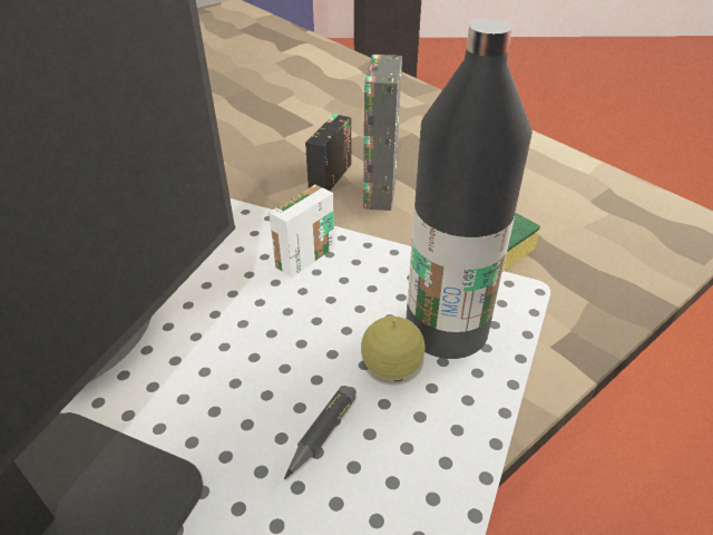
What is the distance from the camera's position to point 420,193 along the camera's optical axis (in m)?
0.49

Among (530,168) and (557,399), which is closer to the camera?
(557,399)

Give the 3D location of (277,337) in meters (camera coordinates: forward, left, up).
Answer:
(0.609, 0.082, -0.073)

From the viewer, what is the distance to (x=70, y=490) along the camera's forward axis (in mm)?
472

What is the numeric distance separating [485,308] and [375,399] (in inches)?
5.27

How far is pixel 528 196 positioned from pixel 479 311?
0.31 metres

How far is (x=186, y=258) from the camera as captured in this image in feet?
1.68

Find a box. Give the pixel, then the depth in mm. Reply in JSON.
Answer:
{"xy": [302, 230], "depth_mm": 653}

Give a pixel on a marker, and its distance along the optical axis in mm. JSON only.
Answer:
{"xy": [322, 428], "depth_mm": 507}

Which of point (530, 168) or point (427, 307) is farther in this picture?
point (530, 168)

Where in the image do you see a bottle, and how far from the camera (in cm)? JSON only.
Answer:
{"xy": [467, 196], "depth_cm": 45.9}

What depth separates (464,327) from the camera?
55.7cm

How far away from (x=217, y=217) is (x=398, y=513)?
0.30 m

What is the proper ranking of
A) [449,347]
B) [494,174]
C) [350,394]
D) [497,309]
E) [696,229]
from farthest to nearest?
[696,229], [497,309], [449,347], [350,394], [494,174]

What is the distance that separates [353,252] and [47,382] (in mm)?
390

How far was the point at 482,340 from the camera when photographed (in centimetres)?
58.8

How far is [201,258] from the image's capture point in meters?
0.53

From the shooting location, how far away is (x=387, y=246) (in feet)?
2.37

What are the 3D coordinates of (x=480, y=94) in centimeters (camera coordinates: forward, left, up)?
(42.4, -9.0, 12.6)

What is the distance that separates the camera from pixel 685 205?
0.79 metres
